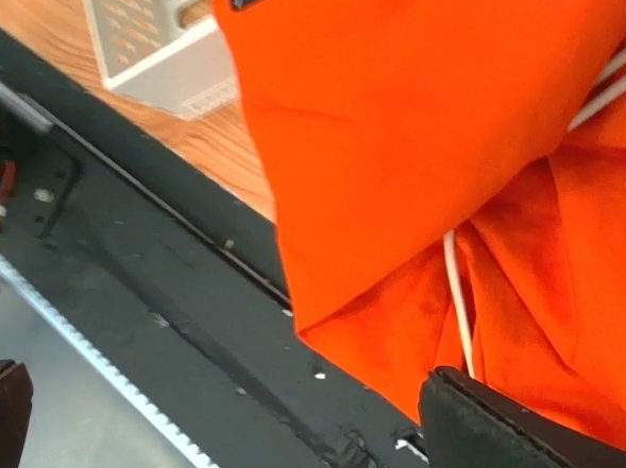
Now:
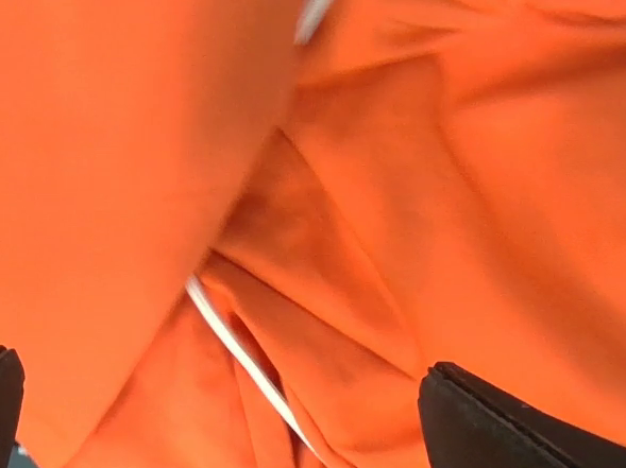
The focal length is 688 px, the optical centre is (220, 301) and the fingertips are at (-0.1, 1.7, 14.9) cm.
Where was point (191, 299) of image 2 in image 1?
[443, 248]
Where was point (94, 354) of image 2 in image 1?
[367, 253]
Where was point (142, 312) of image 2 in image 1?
[409, 240]
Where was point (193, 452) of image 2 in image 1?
[395, 352]
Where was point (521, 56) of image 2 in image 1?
out of view
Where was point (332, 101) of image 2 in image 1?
[588, 160]
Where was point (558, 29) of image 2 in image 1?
out of view
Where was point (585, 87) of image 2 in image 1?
out of view
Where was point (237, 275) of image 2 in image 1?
[478, 246]
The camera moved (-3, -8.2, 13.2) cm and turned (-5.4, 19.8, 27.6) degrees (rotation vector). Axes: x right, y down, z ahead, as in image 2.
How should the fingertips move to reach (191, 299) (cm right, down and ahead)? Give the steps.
Same point in image 1: (443, 248)
Lens distortion: small
With the camera's turn undone = (443, 248) rotated by (5.4, -19.8, -27.6) degrees = (145, 148)
Disparity in y = 148 - 299 = -151 px
Pixels from centre = 148 - 301 = -153 px
Depth = (focal length * move down - pixels from centre * move ahead) / disparity = (688 * (-8.2) - (-153) * 13.2) / (-151) = (-5641.6 - (-2019.6)) / (-151) = -3622 / (-151) = 24.0 cm
Right of the camera = (x - centre x) * depth / focal length = (191 - 220) * 24.0 / 688 = -1.0 cm
Down from the camera = (y - centre y) * depth / focal length = (299 - 301) * 24.0 / 688 = -0.1 cm
From the fingertips = (right, down, depth) - fingertips = (-1.0, -0.1, 24.0) - (-0.1, 1.7, 14.9) = (-0.9, -1.8, 9.1) cm
Would the fingertips close on that exact spot? no
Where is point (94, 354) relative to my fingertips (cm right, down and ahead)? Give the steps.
Same point in image 1: (367, 253)
Lens distortion: small
With the camera's turn undone = (367, 253) rotated by (5.4, -19.8, -27.6) degrees = (81, 183)
Disparity in y = 183 - 354 = -171 px
Pixels from centre = 183 - 301 = -118 px
Depth = (focal length * move down - pixels from centre * move ahead) / disparity = (688 * (-8.2) - (-118) * 13.2) / (-171) = (-5641.6 - (-1557.6)) / (-171) = -4084 / (-171) = 23.9 cm
Right of the camera = (x - centre x) * depth / focal length = (94 - 220) * 23.9 / 688 = -4.4 cm
Down from the camera = (y - centre y) * depth / focal length = (354 - 301) * 23.9 / 688 = 1.8 cm
From the fingertips = (right, down, depth) - fingertips = (-4.4, 1.8, 23.9) - (-0.1, 1.7, 14.9) = (-4.3, 0.1, 9.0) cm
Would the fingertips close on that exact spot? no
